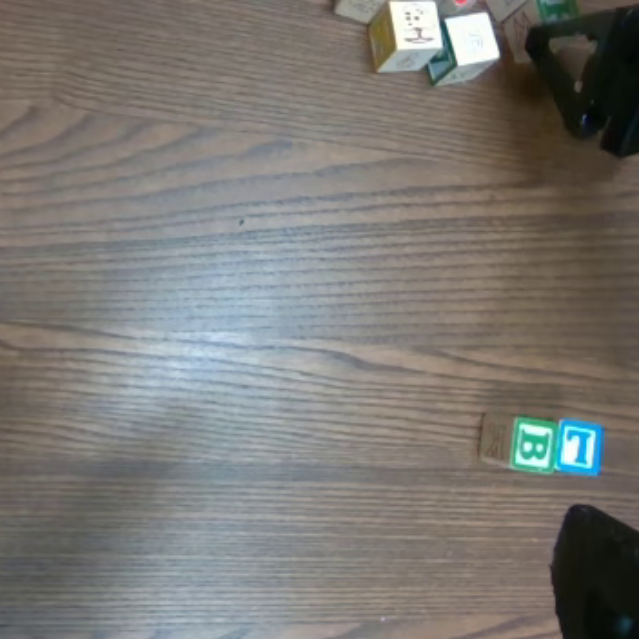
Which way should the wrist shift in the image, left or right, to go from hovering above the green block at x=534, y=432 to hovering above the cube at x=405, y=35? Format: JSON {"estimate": "left"}
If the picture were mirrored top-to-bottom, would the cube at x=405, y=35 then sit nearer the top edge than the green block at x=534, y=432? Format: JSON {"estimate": "no"}
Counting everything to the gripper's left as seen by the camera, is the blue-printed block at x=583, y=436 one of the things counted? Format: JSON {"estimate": "no"}
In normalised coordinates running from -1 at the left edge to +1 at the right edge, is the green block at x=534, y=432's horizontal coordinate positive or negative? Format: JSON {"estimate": "positive"}
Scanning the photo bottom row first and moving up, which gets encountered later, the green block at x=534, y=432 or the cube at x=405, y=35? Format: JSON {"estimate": "the cube"}
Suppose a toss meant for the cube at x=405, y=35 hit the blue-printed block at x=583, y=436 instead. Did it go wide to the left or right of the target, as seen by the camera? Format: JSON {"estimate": "right"}
